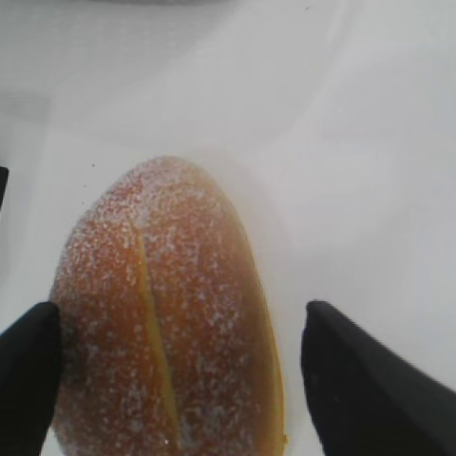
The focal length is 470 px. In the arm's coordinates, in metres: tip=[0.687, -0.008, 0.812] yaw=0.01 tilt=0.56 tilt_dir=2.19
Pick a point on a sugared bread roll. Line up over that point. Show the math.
Sugared bread roll: at (164, 332)
Spot straight below the gripper: (182, 335)
Offset right in the picture ≈ 0.002 m
Offset up in the picture ≈ 0.004 m
Picture right, in the arm's axes = (cos(yaw), sin(yaw)) = (cos(0.01), sin(0.01)) = (1.000, 0.010)
Picture up, in the arm's axes = (-sin(yaw), cos(yaw)) = (-0.010, 1.000)
Move = offset right × picture right + offset up × picture up = 0.002 × (1.000, 0.010) + 0.004 × (-0.010, 1.000) = (0.002, 0.004) m
Goal = tip + move = (0.687, -0.008) + (0.002, 0.004) = (0.689, -0.004) m
Length of the move = √(0.002² + 0.004²) = 0.004 m
Lined up before the move (within 0.02 m)? 0.004 < 0.02, so yes
